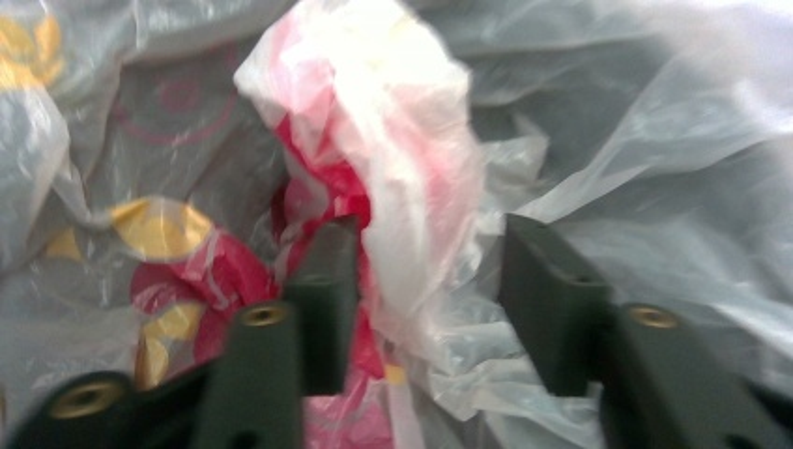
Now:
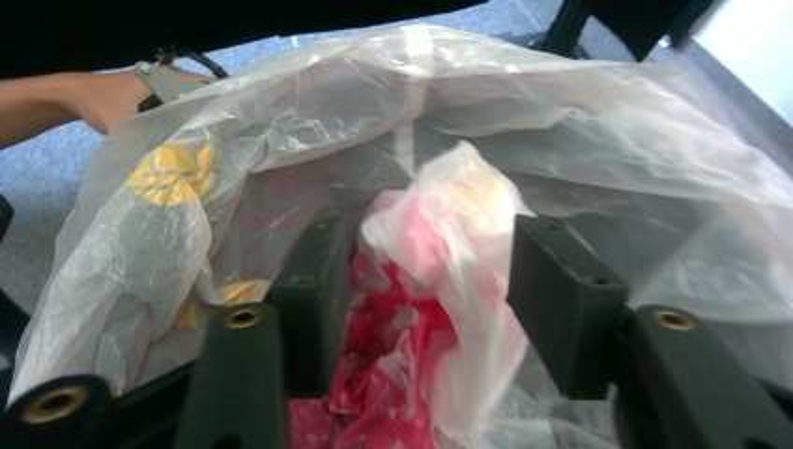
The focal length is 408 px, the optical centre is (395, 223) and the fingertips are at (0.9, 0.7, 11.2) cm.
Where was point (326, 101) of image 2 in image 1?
out of view
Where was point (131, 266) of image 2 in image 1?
out of view
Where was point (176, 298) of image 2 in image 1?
[25, 209]
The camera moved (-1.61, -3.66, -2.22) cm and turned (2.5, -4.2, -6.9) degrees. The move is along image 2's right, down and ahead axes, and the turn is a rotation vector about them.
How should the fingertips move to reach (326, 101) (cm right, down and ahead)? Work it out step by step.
Same point in image 1: out of view, so can't triangulate
Estimated depth ≈ 17.4 cm
Right of the camera = (x − centre x) × depth / focal length = (326 − 395) × 17.4 / 408 = -2.9 cm
Down from the camera = (y − centre y) × depth / focal length = (101 − 223) × 17.4 / 408 = -5.2 cm
Offset = (right, down, depth) − fingertips = (-2.9, -5.2, 17.4) − (0.9, 0.7, 11.2) = (-3.8, -5.9, 6.2) cm
Between the fingers? no
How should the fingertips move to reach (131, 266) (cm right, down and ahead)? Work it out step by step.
Same point in image 1: out of view, so can't triangulate
Estimated depth ≈ 13.5 cm
Right of the camera = (x − centre x) × depth / focal length = (131 − 395) × 13.5 / 408 = -8.7 cm
Down from the camera = (y − centre y) × depth / focal length = (266 − 223) × 13.5 / 408 = 1.4 cm
Offset = (right, down, depth) − fingertips = (-8.7, 1.4, 13.5) − (0.9, 0.7, 11.2) = (-9.6, 0.7, 2.3) cm
Between the fingers? no
